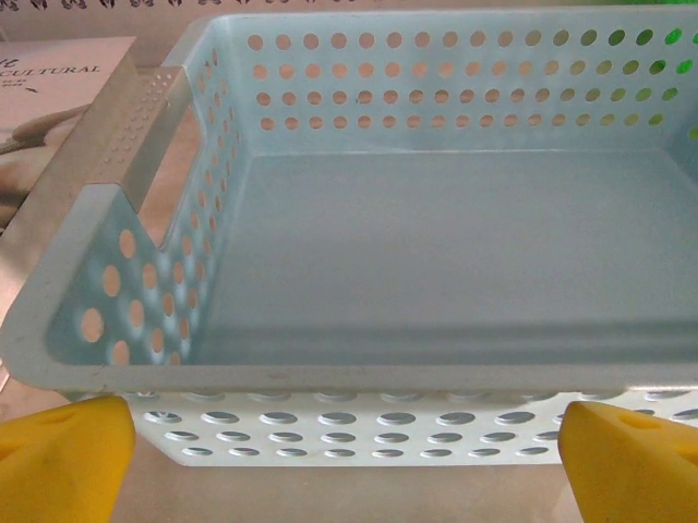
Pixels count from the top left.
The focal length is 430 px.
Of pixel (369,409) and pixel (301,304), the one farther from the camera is pixel (301,304).
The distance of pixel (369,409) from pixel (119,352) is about 7.2 centimeters.
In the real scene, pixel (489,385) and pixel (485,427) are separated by 3.6 centimeters, point to point.
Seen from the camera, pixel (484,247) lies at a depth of 21.9 centimeters.
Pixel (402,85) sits 24.6 centimeters from the camera.
